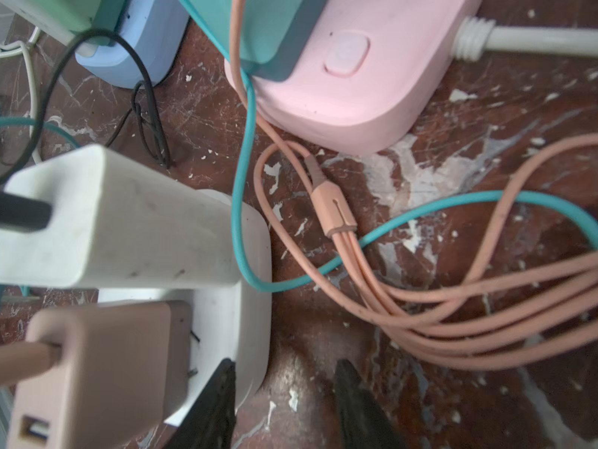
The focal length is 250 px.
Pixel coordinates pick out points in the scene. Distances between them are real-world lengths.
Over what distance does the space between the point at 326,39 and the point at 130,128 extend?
0.181 meters

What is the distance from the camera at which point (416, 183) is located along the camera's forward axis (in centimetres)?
11.1

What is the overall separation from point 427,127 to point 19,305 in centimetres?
36.6

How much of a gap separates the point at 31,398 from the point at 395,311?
0.113 m

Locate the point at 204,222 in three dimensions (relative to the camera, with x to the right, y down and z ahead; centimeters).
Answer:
(-3.1, -0.1, 8.0)

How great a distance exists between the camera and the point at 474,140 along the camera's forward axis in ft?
0.346

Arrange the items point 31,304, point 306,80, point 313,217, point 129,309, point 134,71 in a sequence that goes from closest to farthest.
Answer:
point 129,309 → point 306,80 → point 313,217 → point 134,71 → point 31,304

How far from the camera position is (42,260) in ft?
0.185

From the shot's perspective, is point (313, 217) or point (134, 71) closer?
point (313, 217)

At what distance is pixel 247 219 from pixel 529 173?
10.6cm

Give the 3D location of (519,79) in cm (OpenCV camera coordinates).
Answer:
(8.4, -5.2, 10.3)

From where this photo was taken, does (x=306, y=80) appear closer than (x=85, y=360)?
No

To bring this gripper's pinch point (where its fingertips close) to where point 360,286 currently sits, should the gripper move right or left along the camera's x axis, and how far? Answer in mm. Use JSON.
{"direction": "right", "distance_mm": 30}

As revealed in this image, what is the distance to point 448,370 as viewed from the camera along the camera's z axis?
0.096 meters

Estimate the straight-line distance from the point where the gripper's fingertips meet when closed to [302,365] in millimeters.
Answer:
26

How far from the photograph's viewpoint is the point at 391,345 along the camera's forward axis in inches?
4.11

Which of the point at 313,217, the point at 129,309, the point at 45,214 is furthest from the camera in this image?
the point at 313,217

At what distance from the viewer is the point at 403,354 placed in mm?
102

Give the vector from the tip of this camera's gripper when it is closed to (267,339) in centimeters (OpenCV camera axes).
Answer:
(-0.8, 0.0, 2.4)

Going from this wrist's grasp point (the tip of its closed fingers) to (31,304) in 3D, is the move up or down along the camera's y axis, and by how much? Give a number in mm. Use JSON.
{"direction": "down", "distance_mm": 19}

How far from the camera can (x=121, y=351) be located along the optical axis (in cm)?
7.5

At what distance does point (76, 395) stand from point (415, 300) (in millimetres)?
105

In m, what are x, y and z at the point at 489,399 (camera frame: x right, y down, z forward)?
(0.065, 0.056, 0.091)

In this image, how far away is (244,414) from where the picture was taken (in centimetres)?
12.3

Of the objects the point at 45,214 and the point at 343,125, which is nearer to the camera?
the point at 45,214

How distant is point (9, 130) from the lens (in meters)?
0.313

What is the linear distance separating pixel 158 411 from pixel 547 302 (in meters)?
0.133
